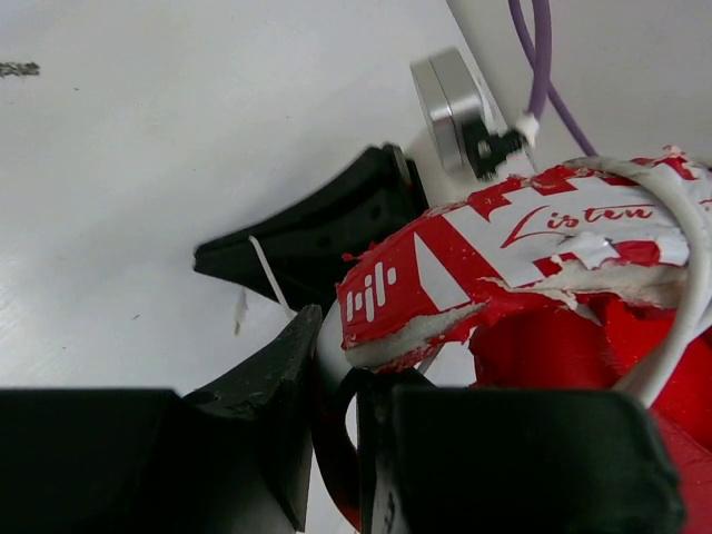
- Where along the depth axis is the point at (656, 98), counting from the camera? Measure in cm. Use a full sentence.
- The photo places the point at (656, 98) at a depth of 58.9 cm.
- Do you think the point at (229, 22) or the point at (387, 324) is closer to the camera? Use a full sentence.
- For the point at (229, 22) versus the point at (387, 324), closer to the camera is the point at (387, 324).
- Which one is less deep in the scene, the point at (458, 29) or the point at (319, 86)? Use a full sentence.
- Comparing how far the point at (458, 29) and the point at (319, 86) are from the camera, the nearer is the point at (319, 86).
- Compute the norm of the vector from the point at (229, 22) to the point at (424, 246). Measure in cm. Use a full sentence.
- Between the point at (229, 22) and the point at (424, 246), the distance is 47.1 cm.
